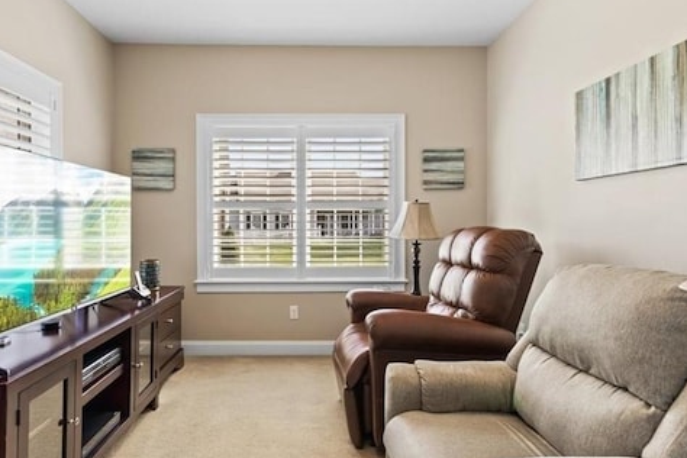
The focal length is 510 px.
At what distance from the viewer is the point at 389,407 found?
6.48 ft

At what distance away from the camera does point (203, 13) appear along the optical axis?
11.4 ft

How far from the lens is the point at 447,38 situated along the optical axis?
4.07 metres

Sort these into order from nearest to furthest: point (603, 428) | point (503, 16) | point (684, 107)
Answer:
point (603, 428), point (684, 107), point (503, 16)

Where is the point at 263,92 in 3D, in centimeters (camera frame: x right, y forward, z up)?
(-67, 415, 114)

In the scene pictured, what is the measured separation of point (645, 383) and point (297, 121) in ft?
10.8

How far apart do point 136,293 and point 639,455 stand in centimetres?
268

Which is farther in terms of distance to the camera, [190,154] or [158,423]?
[190,154]

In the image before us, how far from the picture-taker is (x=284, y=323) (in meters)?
4.22

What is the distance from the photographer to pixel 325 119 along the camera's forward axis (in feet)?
13.8

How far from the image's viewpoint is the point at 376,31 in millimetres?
3868

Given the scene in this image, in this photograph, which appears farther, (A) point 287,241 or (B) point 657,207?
(A) point 287,241

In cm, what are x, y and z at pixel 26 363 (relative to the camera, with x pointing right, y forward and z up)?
(-109, 169, -46)

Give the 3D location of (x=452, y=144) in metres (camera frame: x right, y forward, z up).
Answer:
(0.91, 4.31, 0.71)

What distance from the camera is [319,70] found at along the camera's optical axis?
418 cm

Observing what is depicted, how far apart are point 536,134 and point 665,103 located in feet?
4.14

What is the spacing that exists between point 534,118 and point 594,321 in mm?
2131

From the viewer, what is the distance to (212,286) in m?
4.15

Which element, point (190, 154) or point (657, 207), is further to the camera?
point (190, 154)

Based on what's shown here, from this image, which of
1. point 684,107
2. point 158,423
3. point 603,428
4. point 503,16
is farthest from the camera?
point 503,16

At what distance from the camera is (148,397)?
2865mm

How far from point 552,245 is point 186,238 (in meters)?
2.77

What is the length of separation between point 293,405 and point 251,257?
1486mm
